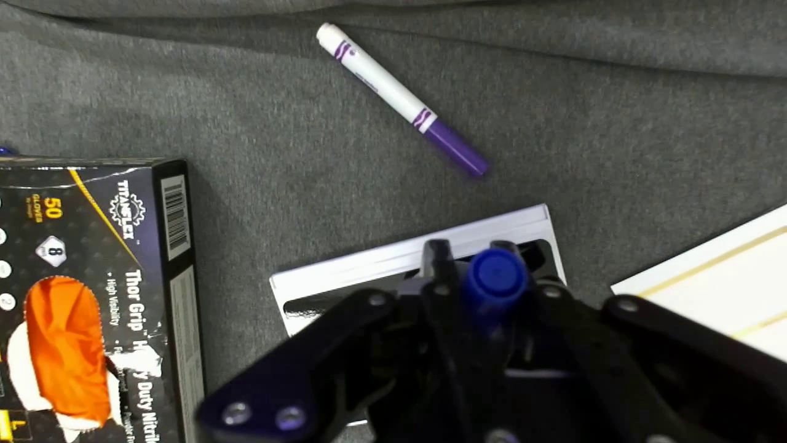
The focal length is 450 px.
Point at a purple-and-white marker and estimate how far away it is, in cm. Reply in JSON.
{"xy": [393, 92], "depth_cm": 28.1}
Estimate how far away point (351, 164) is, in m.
0.31
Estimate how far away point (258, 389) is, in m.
0.09
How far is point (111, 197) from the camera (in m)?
0.28
